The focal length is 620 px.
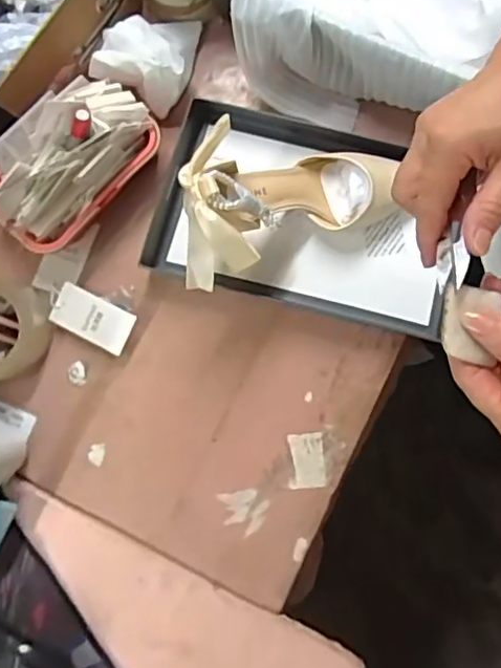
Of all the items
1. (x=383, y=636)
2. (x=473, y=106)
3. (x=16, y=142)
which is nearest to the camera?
(x=473, y=106)

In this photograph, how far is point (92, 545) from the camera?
66.1 cm

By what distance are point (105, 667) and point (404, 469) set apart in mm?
776

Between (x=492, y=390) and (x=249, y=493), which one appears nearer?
(x=492, y=390)

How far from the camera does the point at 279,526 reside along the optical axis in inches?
25.41

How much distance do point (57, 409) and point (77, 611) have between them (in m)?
0.179

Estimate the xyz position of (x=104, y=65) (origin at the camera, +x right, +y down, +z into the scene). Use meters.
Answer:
(-0.148, -0.272, 0.616)

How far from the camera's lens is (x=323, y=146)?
0.629 m

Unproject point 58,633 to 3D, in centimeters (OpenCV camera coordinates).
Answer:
(-16.5, 25.7, 66.3)

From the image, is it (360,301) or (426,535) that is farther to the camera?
(426,535)

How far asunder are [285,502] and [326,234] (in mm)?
260

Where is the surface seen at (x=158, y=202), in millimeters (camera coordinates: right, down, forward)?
(-92, -136, 642)

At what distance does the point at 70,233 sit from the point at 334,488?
1.142 ft

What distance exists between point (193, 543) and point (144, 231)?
0.303 metres

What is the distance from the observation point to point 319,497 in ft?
2.085

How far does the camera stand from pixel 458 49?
22.36 inches

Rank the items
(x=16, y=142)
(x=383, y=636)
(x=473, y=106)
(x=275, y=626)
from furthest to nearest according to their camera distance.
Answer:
(x=383, y=636) > (x=275, y=626) > (x=16, y=142) > (x=473, y=106)

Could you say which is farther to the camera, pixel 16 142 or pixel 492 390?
pixel 16 142

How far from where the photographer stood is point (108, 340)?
2.111 ft

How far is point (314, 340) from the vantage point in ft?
2.080

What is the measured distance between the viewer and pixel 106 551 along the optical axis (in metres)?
0.659

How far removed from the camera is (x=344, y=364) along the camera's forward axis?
63.4 cm

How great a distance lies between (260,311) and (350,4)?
0.332 meters
